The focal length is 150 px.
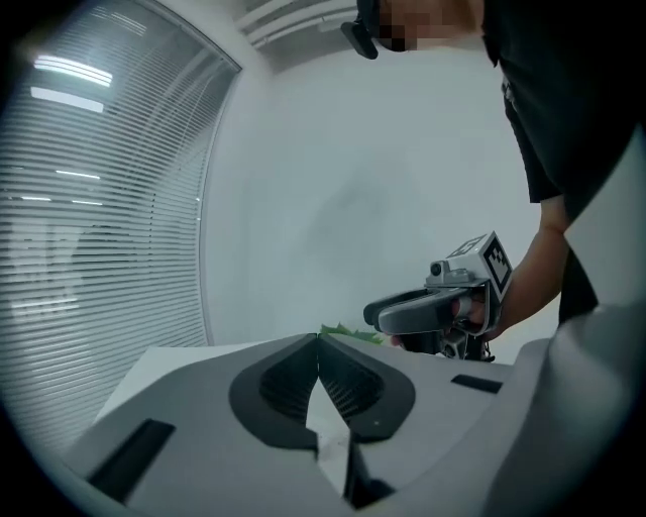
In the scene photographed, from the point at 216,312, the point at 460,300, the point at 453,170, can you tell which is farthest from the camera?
the point at 216,312

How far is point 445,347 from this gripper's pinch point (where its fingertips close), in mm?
167

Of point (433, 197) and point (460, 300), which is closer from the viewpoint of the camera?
point (460, 300)

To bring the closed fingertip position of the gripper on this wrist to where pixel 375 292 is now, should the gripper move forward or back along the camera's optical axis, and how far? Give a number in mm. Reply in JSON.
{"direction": "forward", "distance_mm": 502}

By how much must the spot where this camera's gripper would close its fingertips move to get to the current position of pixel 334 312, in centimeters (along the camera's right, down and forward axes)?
(4.3, 19.4, 55.8)

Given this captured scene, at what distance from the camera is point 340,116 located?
24.40 inches

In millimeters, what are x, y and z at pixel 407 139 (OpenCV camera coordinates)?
(374, -529, 528)

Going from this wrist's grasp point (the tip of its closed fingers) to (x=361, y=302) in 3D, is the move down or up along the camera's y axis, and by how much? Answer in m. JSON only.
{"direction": "down", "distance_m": 0.138}

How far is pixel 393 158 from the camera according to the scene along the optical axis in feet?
1.833

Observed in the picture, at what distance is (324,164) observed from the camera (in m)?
0.661

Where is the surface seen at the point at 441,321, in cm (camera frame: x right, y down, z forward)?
(11.1, 6.0, 11.6)

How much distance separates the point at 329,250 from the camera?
0.676 metres

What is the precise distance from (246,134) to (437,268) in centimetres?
116.5

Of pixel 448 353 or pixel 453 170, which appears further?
pixel 453 170

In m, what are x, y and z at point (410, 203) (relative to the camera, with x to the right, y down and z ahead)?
(0.354, -0.223, 0.553)

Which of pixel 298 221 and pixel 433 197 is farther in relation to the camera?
pixel 298 221

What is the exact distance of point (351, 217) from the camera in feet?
2.087

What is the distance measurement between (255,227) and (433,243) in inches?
33.16

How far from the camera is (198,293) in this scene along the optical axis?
608mm

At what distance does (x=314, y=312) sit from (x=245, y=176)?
839 millimetres

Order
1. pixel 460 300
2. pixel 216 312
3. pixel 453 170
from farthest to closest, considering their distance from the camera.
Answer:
pixel 216 312, pixel 453 170, pixel 460 300

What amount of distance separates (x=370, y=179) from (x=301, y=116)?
23.47 inches

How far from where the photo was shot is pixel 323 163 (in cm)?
66.2

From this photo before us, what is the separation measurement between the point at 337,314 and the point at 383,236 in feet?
1.291

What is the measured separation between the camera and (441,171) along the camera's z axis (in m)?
0.493

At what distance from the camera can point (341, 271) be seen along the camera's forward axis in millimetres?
662

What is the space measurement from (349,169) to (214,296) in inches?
36.03
